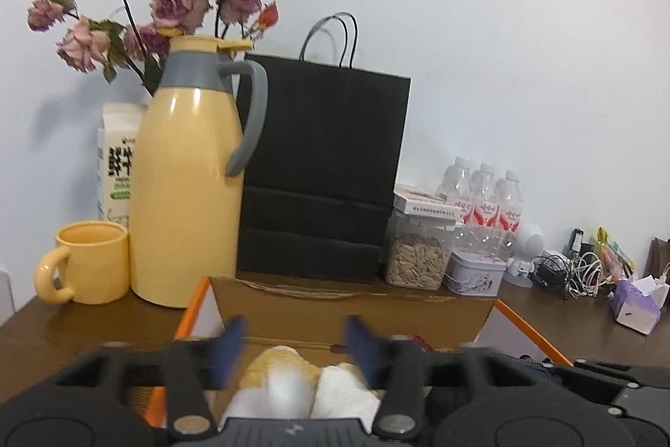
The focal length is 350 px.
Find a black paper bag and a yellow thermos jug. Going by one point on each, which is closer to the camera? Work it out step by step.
Black paper bag: pixel (321, 167), depth ≈ 50.5 cm
Yellow thermos jug: pixel (185, 186), depth ≈ 35.6 cm
Comparison: 35.6 < 50.5
Closer to the camera: yellow thermos jug
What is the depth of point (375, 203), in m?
0.515
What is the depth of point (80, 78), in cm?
53.7
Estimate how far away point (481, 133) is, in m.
0.600
